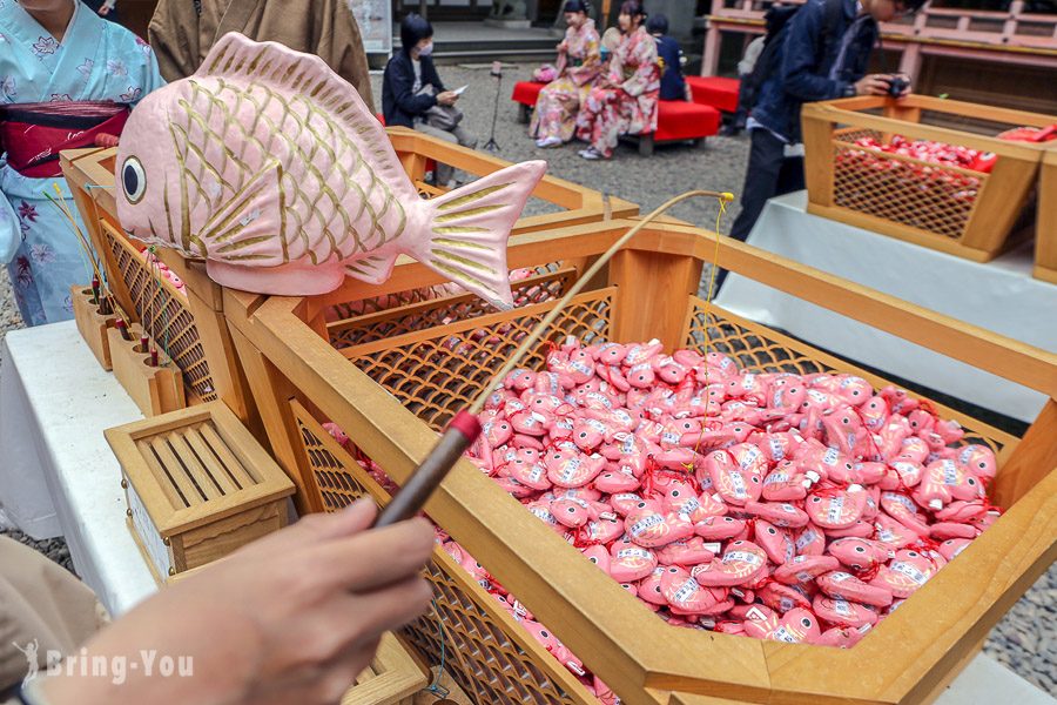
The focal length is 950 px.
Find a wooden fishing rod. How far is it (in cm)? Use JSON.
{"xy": [466, 416], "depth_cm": 72.0}
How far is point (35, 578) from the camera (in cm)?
73.6
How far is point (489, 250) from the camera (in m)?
1.264
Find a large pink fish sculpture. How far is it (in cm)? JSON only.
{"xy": [300, 181], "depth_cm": 117.9}
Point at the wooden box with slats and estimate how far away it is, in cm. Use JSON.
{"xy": [197, 487], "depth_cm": 122.6}
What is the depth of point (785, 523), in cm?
126.6
